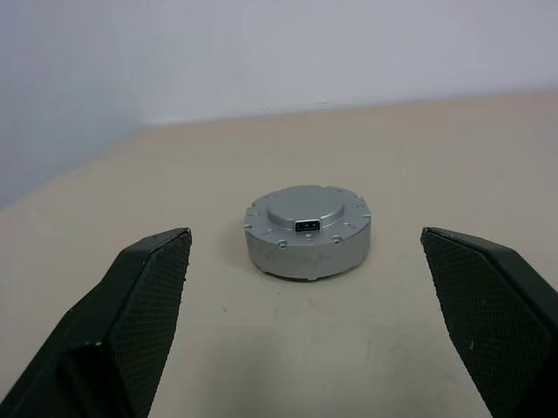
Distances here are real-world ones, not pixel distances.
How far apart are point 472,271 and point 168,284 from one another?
7.0 centimetres

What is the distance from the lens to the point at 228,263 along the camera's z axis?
0.829 ft

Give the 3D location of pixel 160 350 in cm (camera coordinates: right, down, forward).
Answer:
(-2.6, 3.2, 7.6)

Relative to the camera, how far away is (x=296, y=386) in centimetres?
15.3

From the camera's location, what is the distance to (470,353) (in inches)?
3.05

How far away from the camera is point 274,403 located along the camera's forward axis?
0.478 ft

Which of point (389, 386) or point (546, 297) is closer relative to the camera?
point (546, 297)

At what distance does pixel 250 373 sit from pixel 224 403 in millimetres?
19

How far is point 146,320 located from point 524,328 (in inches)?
2.79

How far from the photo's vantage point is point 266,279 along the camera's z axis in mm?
231

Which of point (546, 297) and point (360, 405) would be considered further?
point (360, 405)

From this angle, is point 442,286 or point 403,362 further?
point 403,362

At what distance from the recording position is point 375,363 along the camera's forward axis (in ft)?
0.518

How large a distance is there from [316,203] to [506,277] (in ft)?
0.576

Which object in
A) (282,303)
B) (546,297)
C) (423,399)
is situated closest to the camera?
(546,297)

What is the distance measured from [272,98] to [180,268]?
0.601 m

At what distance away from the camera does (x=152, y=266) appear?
72 mm

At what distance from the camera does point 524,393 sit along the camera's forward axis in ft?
0.203

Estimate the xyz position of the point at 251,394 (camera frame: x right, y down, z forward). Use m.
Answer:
(-0.011, 0.082, 0.150)

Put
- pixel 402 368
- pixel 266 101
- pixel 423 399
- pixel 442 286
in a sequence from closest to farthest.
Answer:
pixel 442 286, pixel 423 399, pixel 402 368, pixel 266 101

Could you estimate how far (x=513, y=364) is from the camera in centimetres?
6.4

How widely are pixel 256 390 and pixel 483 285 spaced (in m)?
0.115

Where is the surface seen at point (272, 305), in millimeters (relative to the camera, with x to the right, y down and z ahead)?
(-3, 58, 206)
